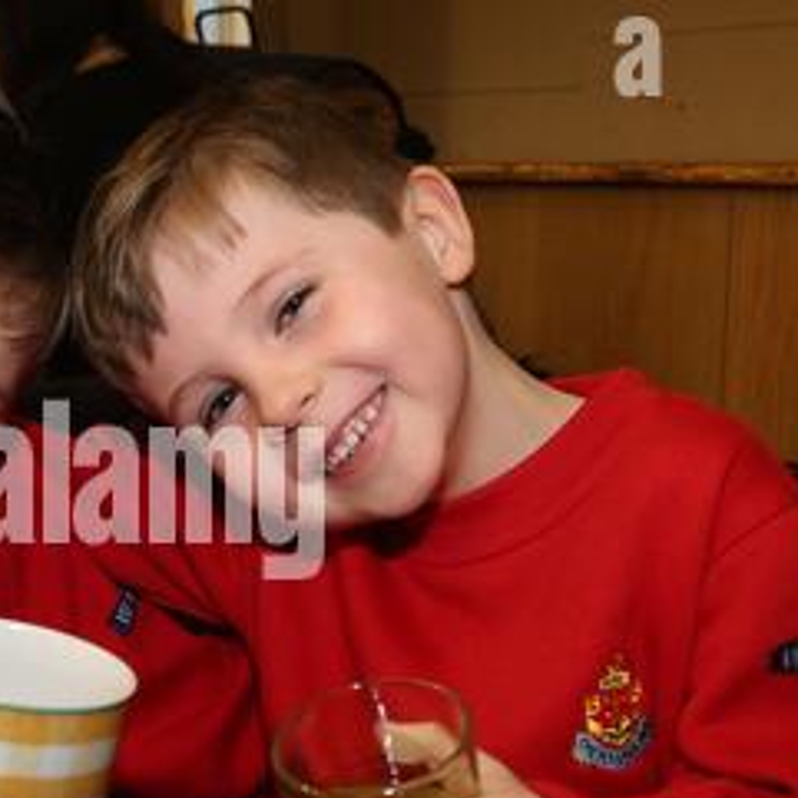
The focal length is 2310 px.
- the embroidered crest badge seen at (x=614, y=720) max extent (cm): 4.8
- the embroidered crest badge seen at (x=614, y=720) camera range (cm): 100.1
